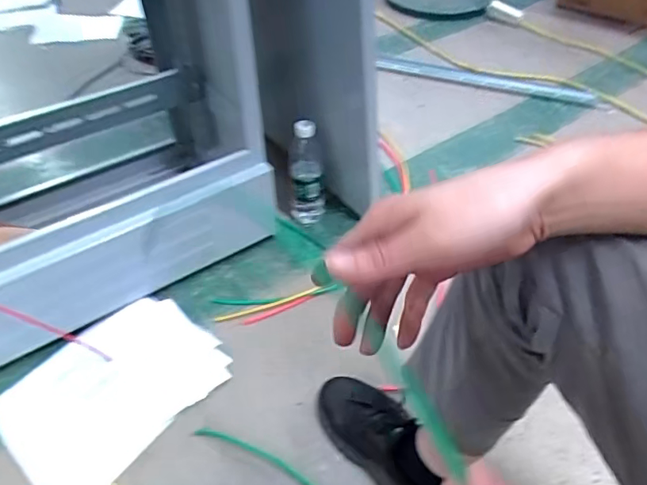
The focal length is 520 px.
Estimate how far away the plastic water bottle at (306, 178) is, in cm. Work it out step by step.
Edge pixels: (303, 119), (308, 224)
True span ≈ 21.4 cm
Span in pixels = √((308 − 303)² + (224 − 119)²) = 105 px
Depth = focal length × true span ÷ span in pixels = 520 × 21.4 ÷ 105 = 106.0 cm
